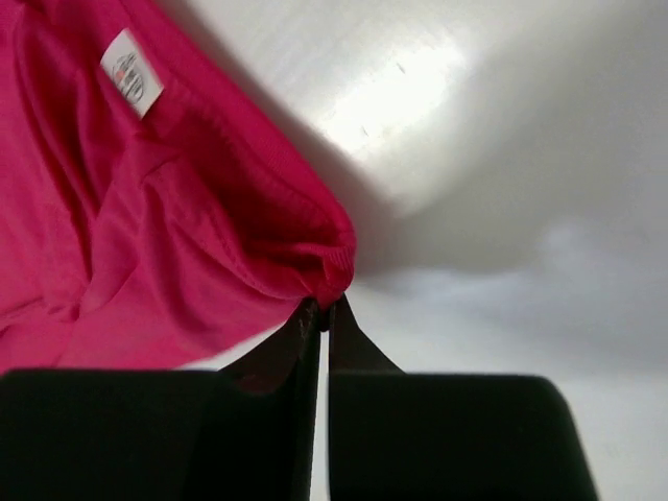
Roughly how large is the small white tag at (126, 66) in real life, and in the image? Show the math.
Physical size ≈ 2.7 cm
Endpoints: (111, 43), (152, 103)
Apparent size = √((152 − 111)² + (103 − 43)²) = 73 px
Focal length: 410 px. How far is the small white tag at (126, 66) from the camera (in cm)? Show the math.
Depth = focal length × physical size / apparent size = 410 × 2.7 / 73 = 15.2 cm
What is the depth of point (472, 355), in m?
0.155
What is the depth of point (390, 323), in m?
0.164
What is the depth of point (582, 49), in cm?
9.6
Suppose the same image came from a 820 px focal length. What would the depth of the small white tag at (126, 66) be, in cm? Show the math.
Depth = focal length × physical size / apparent size = 820 × 2.7 / 73 = 30.3 cm
